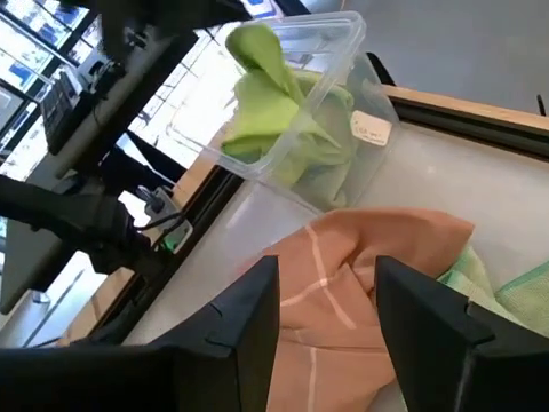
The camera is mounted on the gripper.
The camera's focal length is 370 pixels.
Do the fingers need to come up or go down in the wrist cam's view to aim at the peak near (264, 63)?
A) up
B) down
A
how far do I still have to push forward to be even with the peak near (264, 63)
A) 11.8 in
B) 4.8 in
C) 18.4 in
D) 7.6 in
A
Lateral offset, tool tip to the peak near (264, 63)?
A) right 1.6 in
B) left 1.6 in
B
